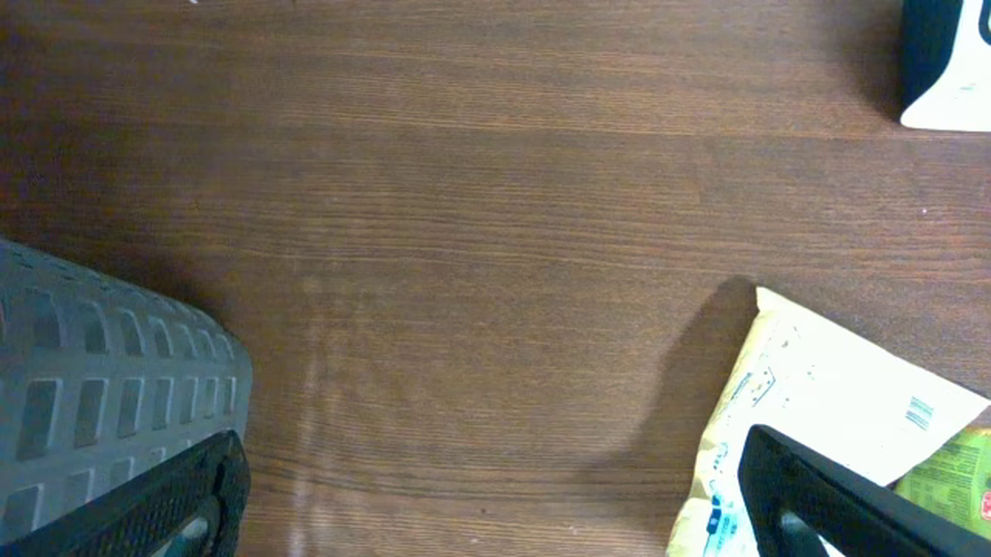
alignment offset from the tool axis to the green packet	26.0 centimetres right / 16.1 centimetres down
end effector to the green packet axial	13.6 centimetres
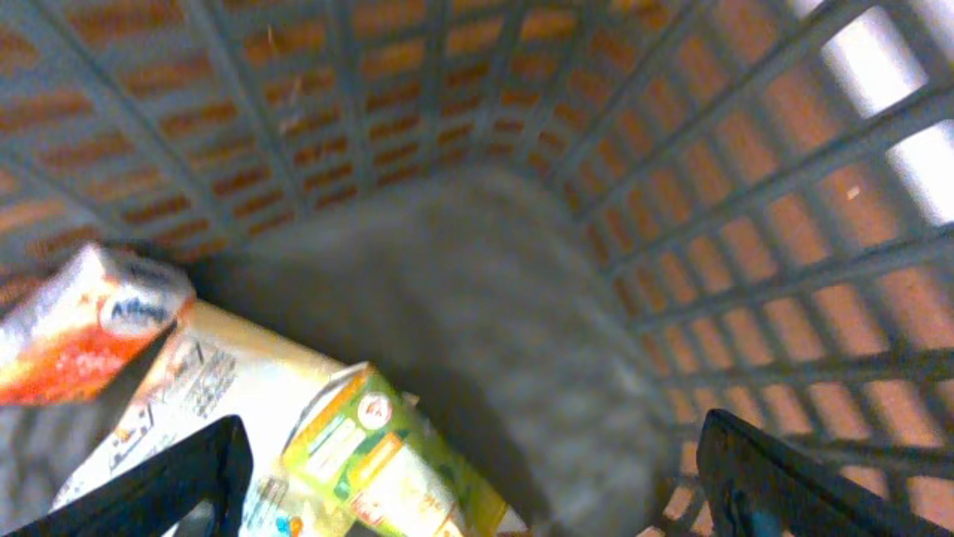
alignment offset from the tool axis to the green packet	4.1 centimetres left / 9.2 centimetres down
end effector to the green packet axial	7.5 centimetres
